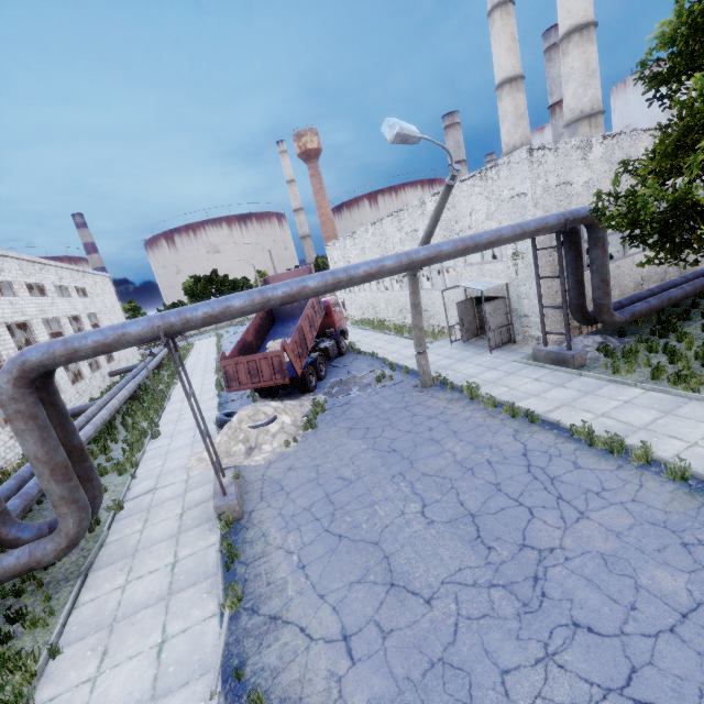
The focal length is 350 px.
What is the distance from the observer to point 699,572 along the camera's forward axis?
509cm

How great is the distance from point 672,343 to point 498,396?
6.77 meters

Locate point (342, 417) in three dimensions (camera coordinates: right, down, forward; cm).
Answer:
(-35, 248, 1334)

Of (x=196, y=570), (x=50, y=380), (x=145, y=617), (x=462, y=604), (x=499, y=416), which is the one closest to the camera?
(x=462, y=604)

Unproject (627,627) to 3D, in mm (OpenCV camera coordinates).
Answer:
(3648, 3648, 4660)

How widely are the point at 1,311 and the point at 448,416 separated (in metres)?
25.0

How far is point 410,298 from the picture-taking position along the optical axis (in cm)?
1294

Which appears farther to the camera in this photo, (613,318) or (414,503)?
(613,318)

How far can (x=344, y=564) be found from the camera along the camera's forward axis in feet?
22.1

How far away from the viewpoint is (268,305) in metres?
8.54

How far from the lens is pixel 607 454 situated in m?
7.90

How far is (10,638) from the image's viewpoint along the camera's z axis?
273 inches

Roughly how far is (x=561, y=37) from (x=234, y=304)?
3646 centimetres

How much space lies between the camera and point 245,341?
1711 cm

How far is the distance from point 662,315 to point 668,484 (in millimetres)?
12484

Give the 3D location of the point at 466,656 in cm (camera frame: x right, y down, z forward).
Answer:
(156, 414, 479)

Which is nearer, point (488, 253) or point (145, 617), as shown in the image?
point (145, 617)

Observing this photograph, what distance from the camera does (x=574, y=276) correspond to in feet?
44.1

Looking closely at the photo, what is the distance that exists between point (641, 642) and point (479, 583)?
6.73ft

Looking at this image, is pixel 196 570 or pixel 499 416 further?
pixel 499 416

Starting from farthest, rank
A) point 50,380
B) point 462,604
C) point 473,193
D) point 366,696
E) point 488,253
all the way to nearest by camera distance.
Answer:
1. point 488,253
2. point 473,193
3. point 50,380
4. point 462,604
5. point 366,696

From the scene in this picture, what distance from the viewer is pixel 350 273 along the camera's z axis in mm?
9109

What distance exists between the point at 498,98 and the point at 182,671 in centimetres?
4529
